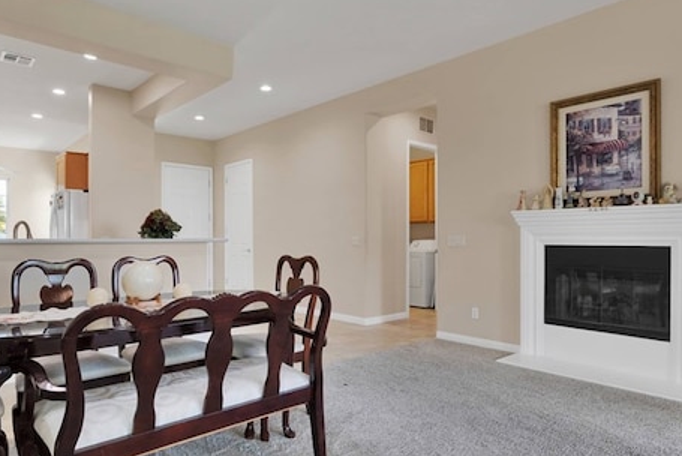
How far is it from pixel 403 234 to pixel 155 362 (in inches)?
189

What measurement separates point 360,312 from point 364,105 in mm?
2467

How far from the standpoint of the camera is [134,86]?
15.8 ft

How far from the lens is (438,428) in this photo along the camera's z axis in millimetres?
2509

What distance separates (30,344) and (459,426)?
214 centimetres

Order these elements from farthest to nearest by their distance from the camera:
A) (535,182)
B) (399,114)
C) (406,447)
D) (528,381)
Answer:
1. (399,114)
2. (535,182)
3. (528,381)
4. (406,447)

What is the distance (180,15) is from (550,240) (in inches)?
135

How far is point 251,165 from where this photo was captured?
277 inches

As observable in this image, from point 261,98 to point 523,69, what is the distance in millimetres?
2930

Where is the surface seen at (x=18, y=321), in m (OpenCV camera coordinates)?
(-1.36, 0.39, 1.77)

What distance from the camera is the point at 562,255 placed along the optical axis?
12.7 feet

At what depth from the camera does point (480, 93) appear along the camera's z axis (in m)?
4.46

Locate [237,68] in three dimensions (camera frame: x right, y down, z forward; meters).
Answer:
(-1.07, -1.62, 4.57)

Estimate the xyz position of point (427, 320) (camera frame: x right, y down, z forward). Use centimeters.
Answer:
(107, 117, 586)

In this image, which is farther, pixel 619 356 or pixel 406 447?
pixel 619 356

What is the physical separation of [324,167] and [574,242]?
3112mm

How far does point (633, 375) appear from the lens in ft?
11.3

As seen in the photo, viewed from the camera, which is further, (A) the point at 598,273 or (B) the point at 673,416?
(A) the point at 598,273

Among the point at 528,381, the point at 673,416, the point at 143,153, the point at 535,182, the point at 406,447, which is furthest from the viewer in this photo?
the point at 143,153

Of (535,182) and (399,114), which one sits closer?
(535,182)

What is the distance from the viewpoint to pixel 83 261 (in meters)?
2.54

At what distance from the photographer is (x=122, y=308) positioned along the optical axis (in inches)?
48.9

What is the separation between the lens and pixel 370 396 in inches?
117
